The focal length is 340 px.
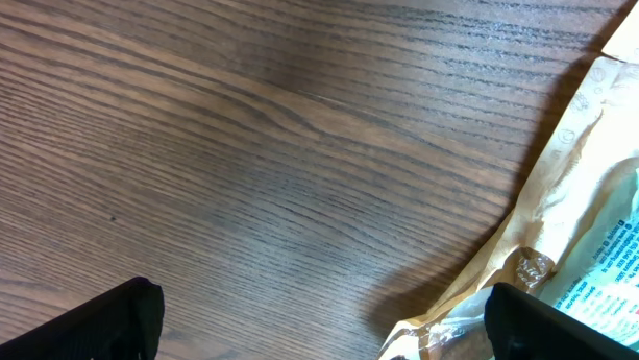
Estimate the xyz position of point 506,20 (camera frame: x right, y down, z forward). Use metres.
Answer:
(0.072, -0.062, 0.129)

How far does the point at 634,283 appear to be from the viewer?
0.382 ft

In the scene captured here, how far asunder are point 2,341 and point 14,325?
2.2 cm

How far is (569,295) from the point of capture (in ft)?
0.42

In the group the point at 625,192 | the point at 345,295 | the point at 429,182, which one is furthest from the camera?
the point at 345,295

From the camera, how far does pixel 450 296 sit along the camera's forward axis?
0.17 metres

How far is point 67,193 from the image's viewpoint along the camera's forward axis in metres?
0.19

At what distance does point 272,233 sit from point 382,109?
8.4 cm

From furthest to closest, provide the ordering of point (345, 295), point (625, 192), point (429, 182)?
1. point (345, 295)
2. point (429, 182)
3. point (625, 192)

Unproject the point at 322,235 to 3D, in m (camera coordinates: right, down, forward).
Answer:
(0.002, 0.028, 0.173)

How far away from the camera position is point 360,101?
148mm

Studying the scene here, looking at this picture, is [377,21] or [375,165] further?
[375,165]

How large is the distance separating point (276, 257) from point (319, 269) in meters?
0.02

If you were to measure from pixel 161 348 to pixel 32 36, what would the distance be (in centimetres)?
18.9

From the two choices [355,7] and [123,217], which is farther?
[123,217]

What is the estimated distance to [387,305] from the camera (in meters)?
0.18

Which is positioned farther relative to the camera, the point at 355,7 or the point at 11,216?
the point at 11,216

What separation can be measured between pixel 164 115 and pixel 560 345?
0.551 feet

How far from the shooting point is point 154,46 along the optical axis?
15.1cm

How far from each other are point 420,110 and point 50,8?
0.563ft

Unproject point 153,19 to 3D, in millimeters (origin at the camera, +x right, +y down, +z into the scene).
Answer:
(-73, -70, 147)

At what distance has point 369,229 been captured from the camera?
16.9cm

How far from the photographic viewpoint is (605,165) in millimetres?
139
